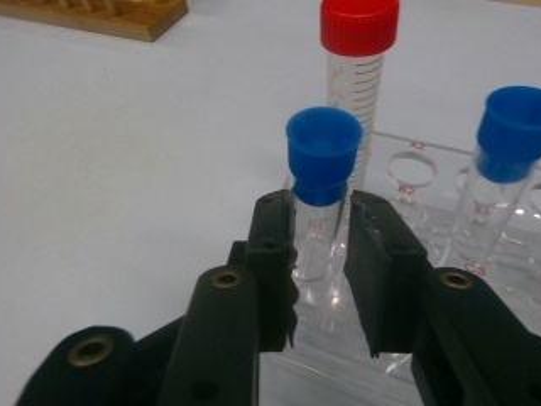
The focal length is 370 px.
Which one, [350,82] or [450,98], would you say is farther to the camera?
[450,98]

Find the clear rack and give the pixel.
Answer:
[535, 279]

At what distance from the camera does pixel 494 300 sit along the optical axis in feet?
0.21

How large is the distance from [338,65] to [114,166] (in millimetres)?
189

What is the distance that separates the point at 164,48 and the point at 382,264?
33.2 centimetres

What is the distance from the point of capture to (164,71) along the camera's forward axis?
12.43 inches

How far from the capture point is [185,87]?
29.9 centimetres

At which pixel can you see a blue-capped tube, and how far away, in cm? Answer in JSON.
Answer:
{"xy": [320, 181], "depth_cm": 7.5}

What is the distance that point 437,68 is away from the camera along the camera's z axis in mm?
293

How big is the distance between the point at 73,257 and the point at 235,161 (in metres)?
0.11

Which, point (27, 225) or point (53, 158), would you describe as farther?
point (53, 158)

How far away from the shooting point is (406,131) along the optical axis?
0.817ft

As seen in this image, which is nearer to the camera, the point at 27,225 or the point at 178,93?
the point at 27,225

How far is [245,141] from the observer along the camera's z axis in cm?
25.4

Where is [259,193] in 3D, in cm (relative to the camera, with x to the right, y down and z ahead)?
(-0.6, -0.6, 22.3)

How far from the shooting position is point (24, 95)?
307 mm

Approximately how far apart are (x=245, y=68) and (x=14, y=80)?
20.1 centimetres

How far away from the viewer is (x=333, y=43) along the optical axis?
9.8 centimetres

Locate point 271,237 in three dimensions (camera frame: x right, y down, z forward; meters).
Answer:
(0.000, 0.007, 0.079)
